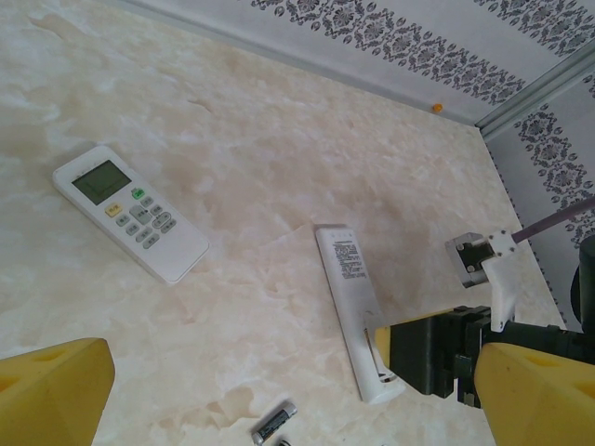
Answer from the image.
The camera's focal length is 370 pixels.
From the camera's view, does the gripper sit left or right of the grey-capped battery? right
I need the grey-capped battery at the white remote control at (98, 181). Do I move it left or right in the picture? left
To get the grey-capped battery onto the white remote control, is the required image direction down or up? up
